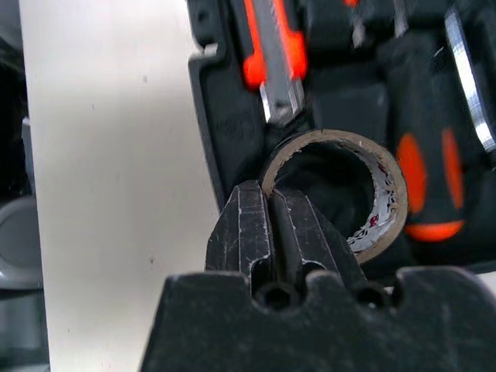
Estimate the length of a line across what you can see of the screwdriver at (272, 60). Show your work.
Physical span ≈ 2.9 cm
Edges: (242, 66), (305, 55)
Span in the image = sqrt((305 - 242)^2 + (66 - 55)^2) = 64 px
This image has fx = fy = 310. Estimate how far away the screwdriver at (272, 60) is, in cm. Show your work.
Depth = focal length * physical span / span in the image = 310 * 2.9 / 64 = 14.0 cm
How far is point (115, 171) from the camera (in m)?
0.160
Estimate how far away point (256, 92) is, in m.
0.141
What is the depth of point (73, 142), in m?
0.164
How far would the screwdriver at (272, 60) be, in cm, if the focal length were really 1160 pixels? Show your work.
Depth = focal length * physical span / span in the image = 1160 * 2.9 / 64 = 52.6 cm
